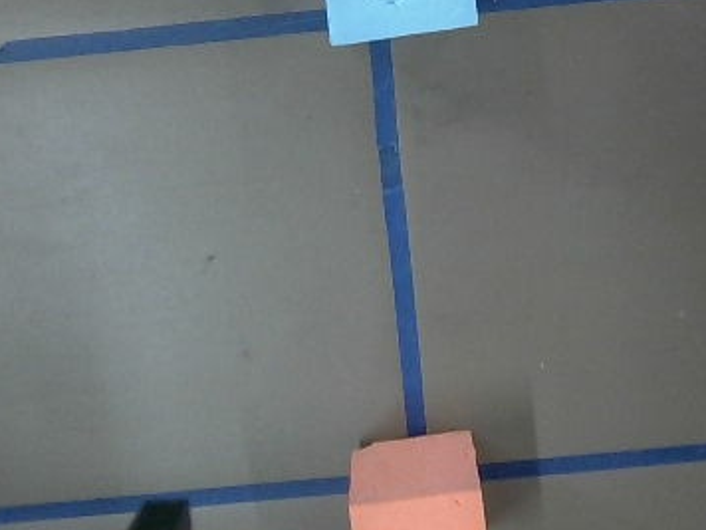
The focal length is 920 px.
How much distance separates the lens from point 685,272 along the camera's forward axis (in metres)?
0.45

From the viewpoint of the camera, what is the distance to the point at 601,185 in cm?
44.2

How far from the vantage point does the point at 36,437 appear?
49.8cm

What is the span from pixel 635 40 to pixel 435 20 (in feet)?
0.37

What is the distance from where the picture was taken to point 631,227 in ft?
1.47

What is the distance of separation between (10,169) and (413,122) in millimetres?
197

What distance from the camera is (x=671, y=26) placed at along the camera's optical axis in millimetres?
417

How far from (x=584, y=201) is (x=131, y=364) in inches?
9.53

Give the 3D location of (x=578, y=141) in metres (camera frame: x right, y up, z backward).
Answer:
(0.108, 0.059, -0.436)

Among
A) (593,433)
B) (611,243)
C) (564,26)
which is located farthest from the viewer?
(593,433)

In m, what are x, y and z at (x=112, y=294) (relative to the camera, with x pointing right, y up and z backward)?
(-0.120, -0.014, -0.471)

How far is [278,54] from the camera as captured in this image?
0.43 m

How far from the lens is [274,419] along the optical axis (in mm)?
488

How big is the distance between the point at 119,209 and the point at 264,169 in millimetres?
74

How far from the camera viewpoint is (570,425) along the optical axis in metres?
0.48

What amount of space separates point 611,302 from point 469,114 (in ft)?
0.39

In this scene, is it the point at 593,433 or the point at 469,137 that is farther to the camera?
the point at 593,433

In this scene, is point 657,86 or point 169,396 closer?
point 657,86

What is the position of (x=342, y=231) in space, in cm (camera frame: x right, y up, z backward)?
(-0.5, 1.7, -45.6)

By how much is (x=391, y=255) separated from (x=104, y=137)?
0.15 metres

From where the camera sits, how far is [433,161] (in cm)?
44.3

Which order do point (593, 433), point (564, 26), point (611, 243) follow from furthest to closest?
point (593, 433) > point (611, 243) > point (564, 26)

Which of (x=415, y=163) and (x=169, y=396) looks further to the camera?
(x=169, y=396)
